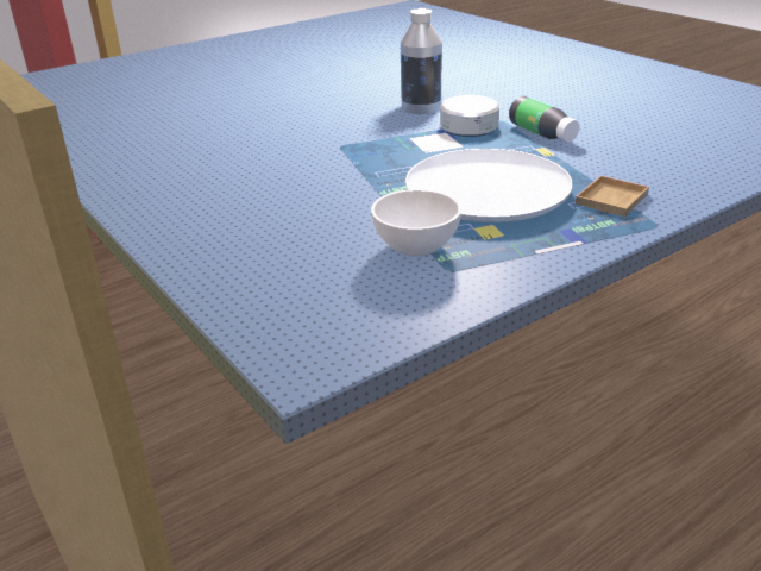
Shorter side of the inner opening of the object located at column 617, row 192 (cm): 5.7
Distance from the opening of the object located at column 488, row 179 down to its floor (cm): 1.4
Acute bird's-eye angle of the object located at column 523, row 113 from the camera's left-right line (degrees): 58
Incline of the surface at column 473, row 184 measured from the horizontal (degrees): 0
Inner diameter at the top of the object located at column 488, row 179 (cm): 19.4
